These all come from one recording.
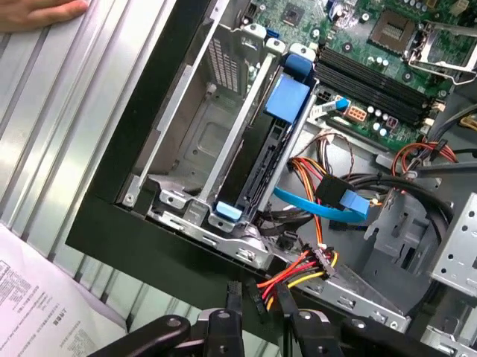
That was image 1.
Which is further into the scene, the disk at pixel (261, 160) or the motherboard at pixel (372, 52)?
The motherboard.

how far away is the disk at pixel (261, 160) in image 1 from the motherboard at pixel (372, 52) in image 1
9.2 inches.

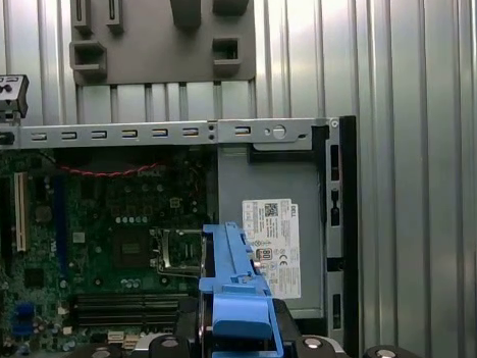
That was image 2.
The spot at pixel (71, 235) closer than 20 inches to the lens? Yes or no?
Yes.

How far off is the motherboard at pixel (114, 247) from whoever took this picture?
17.4 inches.

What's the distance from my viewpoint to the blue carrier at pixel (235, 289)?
5.7 inches.

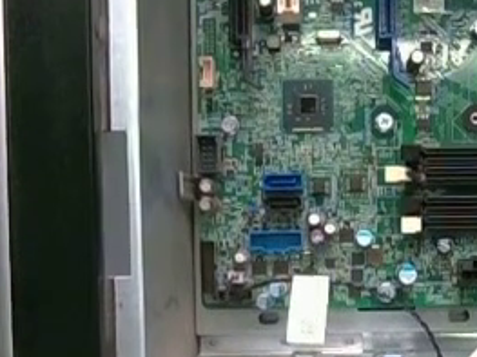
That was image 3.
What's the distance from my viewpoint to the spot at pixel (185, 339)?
12.0 inches.

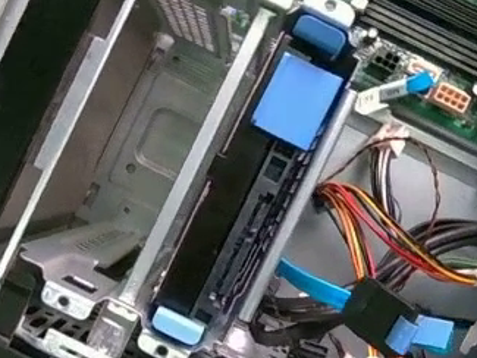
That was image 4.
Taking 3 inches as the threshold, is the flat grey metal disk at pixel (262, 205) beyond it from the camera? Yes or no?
Yes.

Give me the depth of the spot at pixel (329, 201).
12.7 inches.

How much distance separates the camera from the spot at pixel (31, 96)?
6.9 inches.

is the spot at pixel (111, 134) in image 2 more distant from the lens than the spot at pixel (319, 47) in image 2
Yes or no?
No.

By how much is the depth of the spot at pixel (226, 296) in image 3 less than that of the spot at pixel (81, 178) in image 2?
5.0 inches.

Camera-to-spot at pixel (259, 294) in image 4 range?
7.9 inches.

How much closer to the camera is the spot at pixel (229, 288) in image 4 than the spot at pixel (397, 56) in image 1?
5.3 inches.

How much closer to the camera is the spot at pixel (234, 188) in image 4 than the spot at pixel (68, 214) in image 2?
9.5 inches.

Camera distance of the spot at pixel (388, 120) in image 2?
18.7 inches.

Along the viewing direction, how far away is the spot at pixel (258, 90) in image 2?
18.1 inches.

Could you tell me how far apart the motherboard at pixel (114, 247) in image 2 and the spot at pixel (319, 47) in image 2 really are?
12.8 inches.

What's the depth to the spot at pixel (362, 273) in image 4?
11.0 inches.

